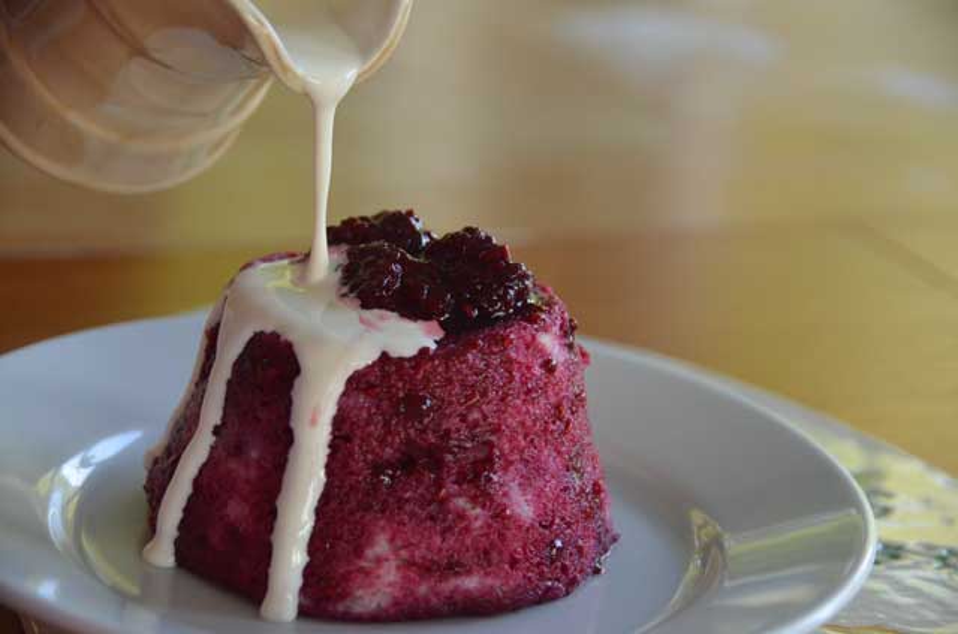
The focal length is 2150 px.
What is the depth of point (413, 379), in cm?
36.9
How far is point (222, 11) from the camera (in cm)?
34.1
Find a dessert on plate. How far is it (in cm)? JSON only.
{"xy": [383, 435], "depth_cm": 36.9}
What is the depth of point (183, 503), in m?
0.38
